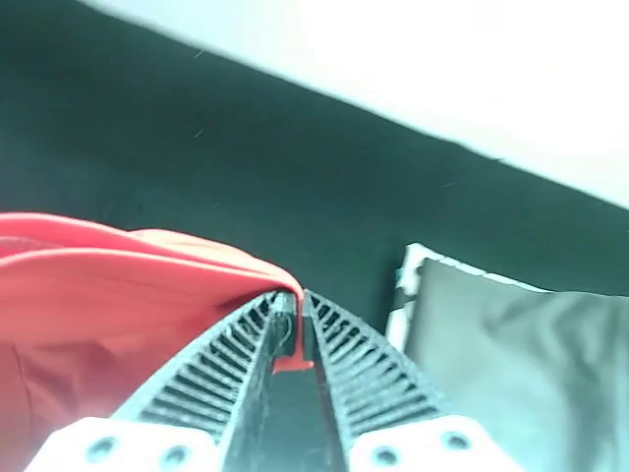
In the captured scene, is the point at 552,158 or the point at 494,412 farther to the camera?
the point at 552,158

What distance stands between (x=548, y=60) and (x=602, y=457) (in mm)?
335

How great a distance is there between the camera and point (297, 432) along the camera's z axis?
33.9 cm

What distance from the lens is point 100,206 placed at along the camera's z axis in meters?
0.392

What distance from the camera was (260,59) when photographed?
491 mm

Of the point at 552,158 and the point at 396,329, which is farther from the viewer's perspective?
the point at 552,158

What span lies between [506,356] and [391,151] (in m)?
0.221

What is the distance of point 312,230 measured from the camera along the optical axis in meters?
0.412

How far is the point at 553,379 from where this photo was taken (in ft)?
1.234

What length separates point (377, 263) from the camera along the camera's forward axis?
408 millimetres

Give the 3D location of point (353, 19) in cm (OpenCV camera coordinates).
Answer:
(4.1, -19.9, 42.6)

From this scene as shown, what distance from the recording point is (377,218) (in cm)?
42.8

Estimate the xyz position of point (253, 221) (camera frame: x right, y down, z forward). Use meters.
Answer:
(-0.052, -0.007, 0.407)

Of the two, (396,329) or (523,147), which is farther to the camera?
(523,147)

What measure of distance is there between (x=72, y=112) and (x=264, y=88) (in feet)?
0.618

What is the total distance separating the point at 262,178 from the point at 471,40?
0.742ft

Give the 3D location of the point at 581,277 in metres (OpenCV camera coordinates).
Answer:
(0.262, 0.047, 0.432)

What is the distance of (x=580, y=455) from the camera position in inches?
13.96

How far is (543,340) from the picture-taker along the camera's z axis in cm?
38.8

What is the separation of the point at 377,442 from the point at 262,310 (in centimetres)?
6.0

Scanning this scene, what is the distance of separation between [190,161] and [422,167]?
0.762 ft
